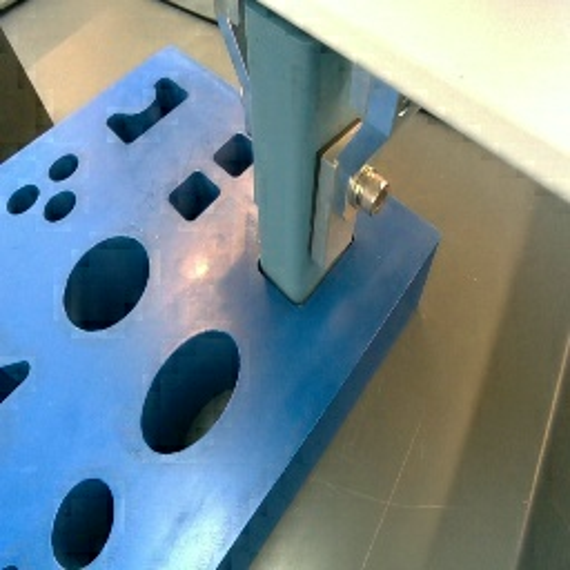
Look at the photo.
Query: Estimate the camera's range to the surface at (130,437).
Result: Its depth is about 14.2 cm.
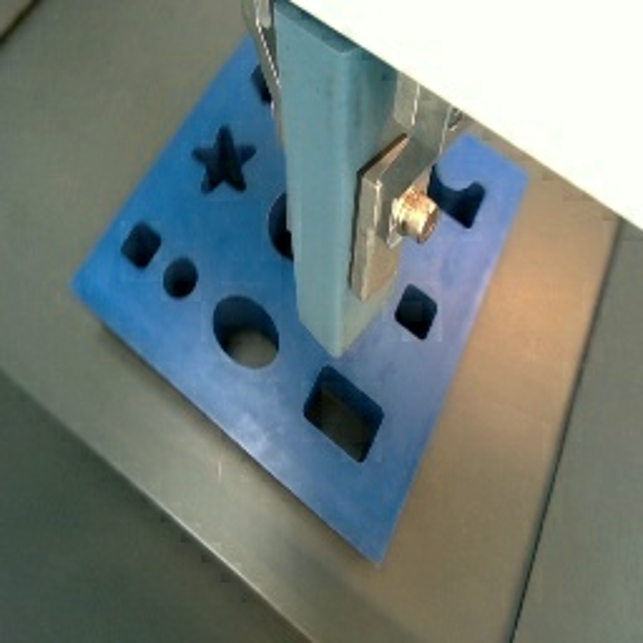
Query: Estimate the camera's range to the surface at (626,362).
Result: Its depth is about 27.6 cm.
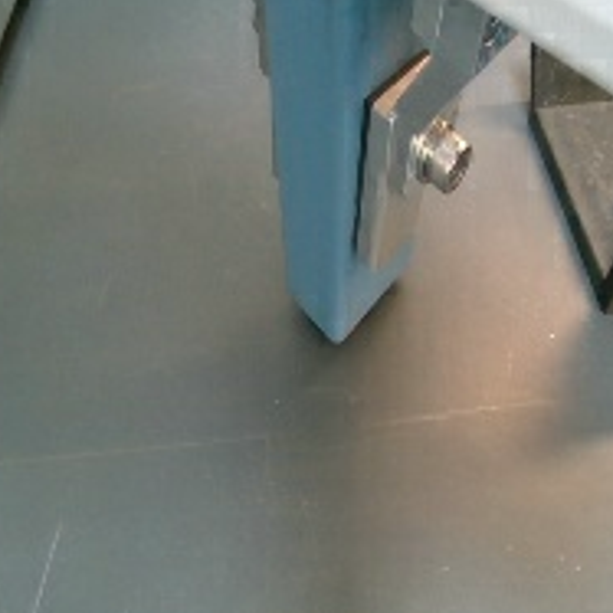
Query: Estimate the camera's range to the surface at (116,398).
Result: Its depth is about 17.1 cm.
